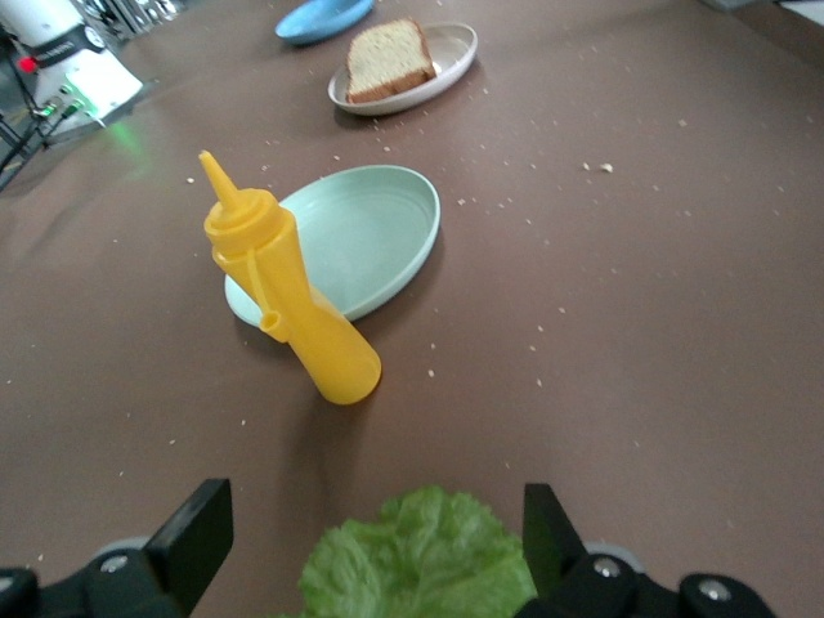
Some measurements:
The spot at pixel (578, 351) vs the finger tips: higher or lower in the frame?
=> higher
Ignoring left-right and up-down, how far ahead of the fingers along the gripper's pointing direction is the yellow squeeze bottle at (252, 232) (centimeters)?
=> 8.0 cm
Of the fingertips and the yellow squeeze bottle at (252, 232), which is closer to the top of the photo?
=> the yellow squeeze bottle at (252, 232)
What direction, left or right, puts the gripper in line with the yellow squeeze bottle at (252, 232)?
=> left
